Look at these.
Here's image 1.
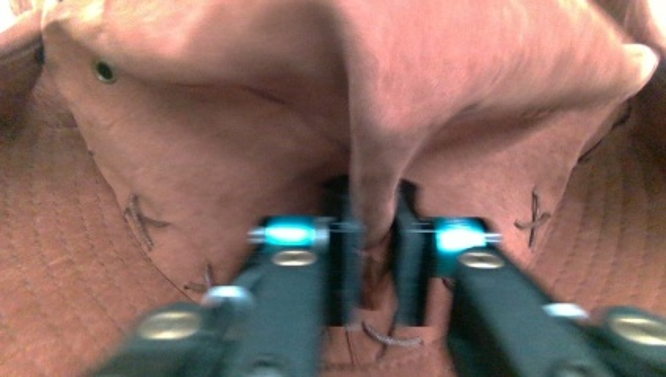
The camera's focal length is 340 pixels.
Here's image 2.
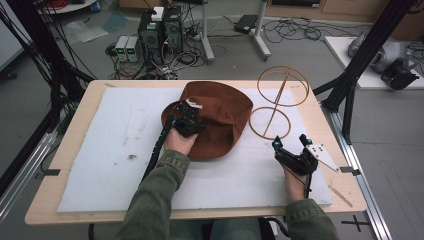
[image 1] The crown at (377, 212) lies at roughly 4 inches from the camera.
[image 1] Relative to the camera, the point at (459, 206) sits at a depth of 6 inches.
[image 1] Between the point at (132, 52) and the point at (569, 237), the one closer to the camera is the point at (132, 52).
